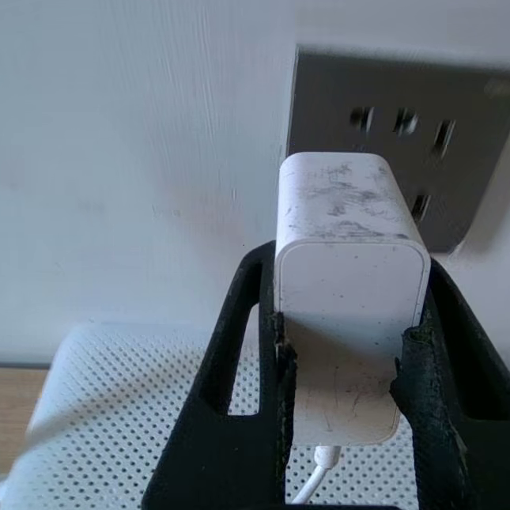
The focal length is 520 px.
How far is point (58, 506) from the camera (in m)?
0.232
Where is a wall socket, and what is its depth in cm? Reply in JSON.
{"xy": [423, 114], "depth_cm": 19.9}
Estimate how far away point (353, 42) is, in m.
0.186
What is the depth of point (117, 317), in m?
0.275
